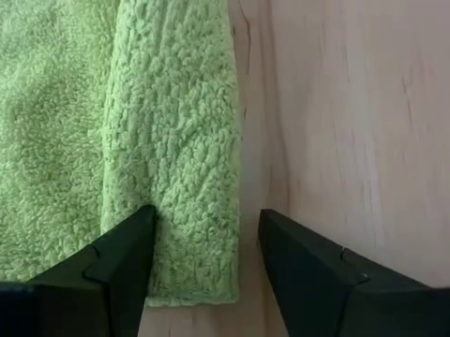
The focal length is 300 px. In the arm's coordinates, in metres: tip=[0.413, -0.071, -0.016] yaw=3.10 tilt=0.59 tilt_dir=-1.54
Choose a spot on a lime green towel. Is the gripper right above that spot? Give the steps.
Lime green towel: pixel (83, 127)
Going straight down, the gripper lands at: (213, 224)
Gap right in the image ≈ -0.049 m
Gap up in the image ≈ 0.036 m
Image right, in the arm's axes = (cos(yaw), sin(yaw)) = (cos(3.10), sin(3.10)) = (-0.999, 0.042)
Image up, in the arm's axes = (-sin(yaw), cos(yaw)) = (-0.042, -0.999)
Move = gap right × image right + gap up × image up = -0.049 × (-0.999, 0.042) + 0.036 × (-0.042, -0.999) = (0.047, -0.038) m
Goal = tip + move = (0.413, -0.071) + (0.047, -0.038) = (0.460, -0.109) m
Distance to move = √(0.047² + (-0.038)²) = 0.060 m
Lined up (within 0.02 m)? 0.060 ≥ 0.02, so no
